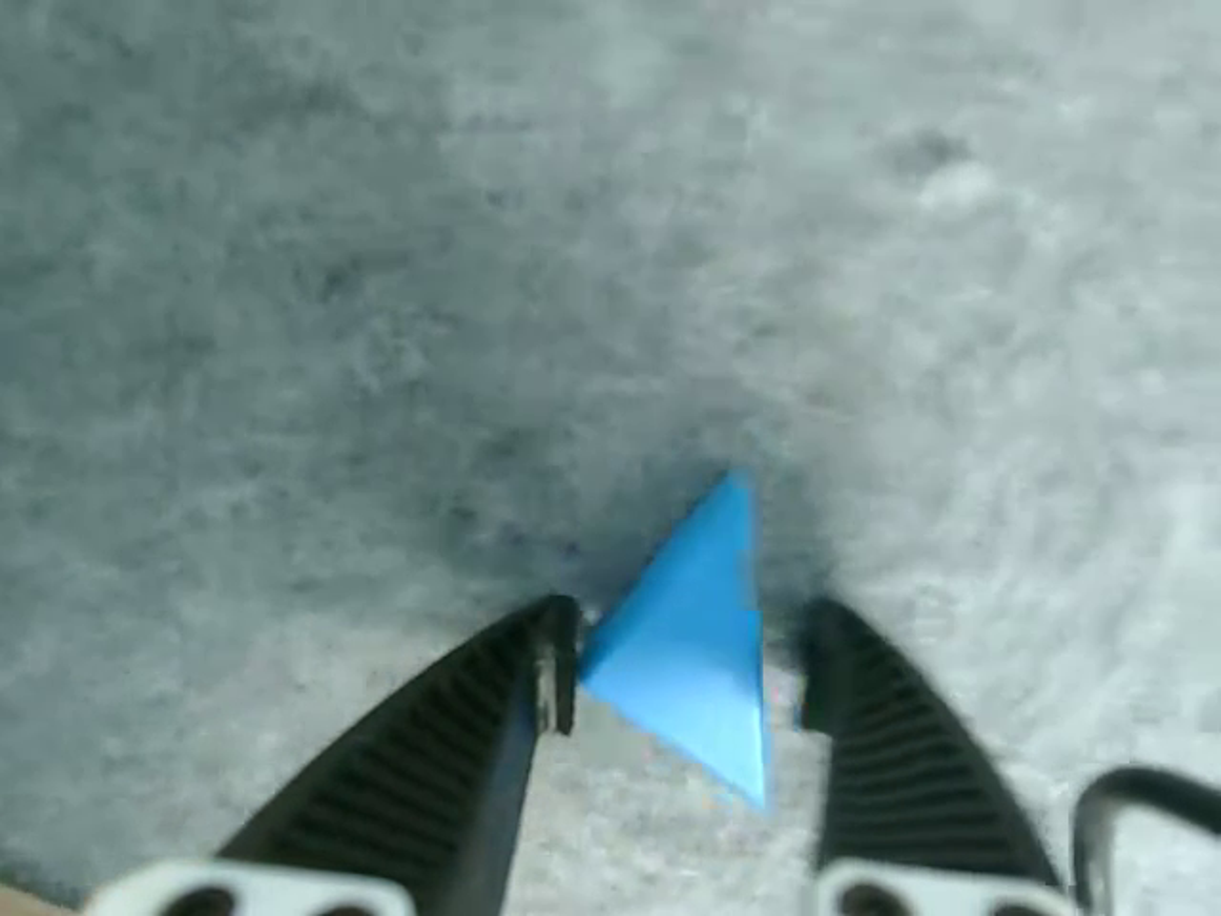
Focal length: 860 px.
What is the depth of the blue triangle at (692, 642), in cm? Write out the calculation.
Actual size ~ 2.3 cm
Edge pixels: (582, 650), (761, 638)
Size in pixels = sqrt((761 - 582)**2 + (650 - 638)**2) = 179 px
Depth = focal length * actual size / size in pixels = 860 * 2.3 / 179 = 11.1 cm
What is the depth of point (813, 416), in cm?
10.9
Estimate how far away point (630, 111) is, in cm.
10.0
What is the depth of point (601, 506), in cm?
11.2
